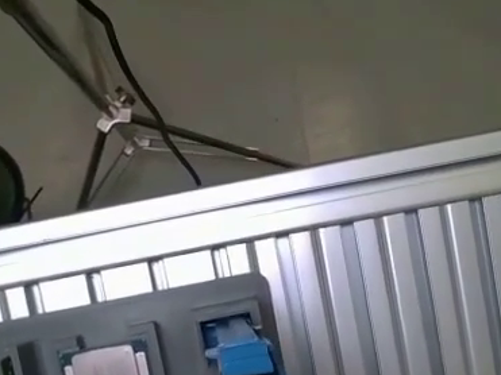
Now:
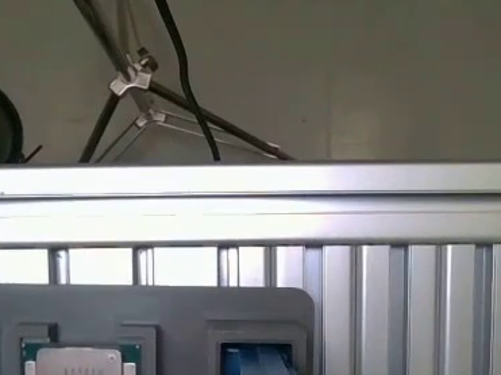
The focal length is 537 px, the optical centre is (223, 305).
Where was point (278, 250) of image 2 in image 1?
[256, 243]
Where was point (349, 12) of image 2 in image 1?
[303, 11]
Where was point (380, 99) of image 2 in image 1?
[346, 85]
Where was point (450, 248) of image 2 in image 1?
[385, 219]
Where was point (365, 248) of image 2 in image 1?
[321, 231]
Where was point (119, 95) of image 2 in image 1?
[106, 131]
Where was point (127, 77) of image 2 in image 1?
[110, 115]
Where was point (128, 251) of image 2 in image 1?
[134, 268]
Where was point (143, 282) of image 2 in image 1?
[150, 290]
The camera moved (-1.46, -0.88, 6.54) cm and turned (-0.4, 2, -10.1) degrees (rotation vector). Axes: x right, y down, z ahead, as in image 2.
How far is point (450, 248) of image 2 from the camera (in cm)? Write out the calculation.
Match in image 1: (385, 219)
Lens distortion: small
Corrected for the turn = (385, 219) rotated by (0.4, -2, 10.1) degrees = (378, 244)
Disparity in x = 378 - 450 = -72 px
Pixels from centre = 378 - 223 = 155 px
Depth = (focal length * move right - pixels from centre * move ahead) / disparity = (537 * (-1.46) - 155 * 6.54) / (-72) = (-784.02 - 1013.7) / (-72) = -1797.72 / (-72) = 25.0 cm
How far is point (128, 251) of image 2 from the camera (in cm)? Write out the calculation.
Match in image 1: (134, 268)
Lens distortion: small
Corrected for the turn = (134, 268) rotated by (0.4, -2, 10.1) degrees = (123, 247)
Disparity in x = 123 - 128 = -5 px, too small to triangulate
Depth ≈ 24.9 cm
